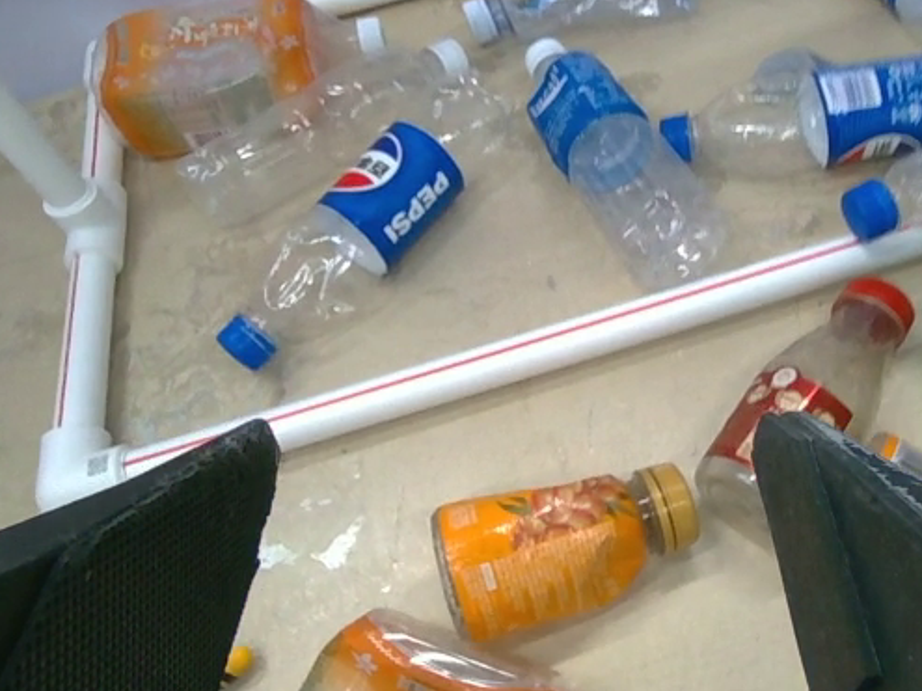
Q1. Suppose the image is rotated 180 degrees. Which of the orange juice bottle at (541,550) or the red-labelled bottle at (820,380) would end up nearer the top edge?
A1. the orange juice bottle

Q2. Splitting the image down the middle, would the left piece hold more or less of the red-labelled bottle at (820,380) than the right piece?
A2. less

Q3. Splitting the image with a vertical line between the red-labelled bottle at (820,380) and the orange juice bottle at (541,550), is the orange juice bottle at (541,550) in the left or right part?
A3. left

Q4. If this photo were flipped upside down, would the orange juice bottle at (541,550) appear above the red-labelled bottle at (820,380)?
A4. yes

